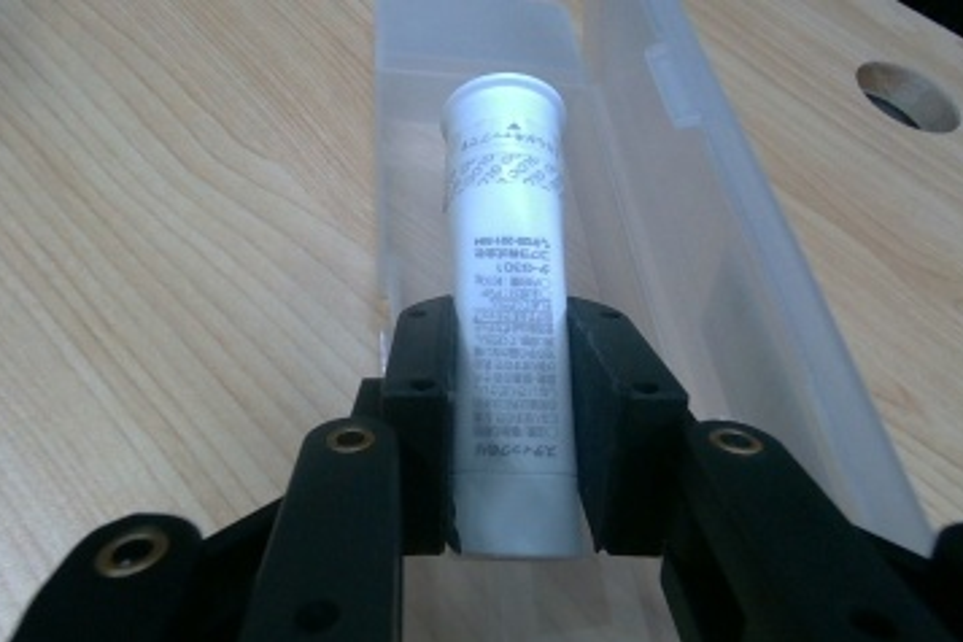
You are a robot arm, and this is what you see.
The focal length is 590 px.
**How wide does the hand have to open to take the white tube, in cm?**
1.8 cm

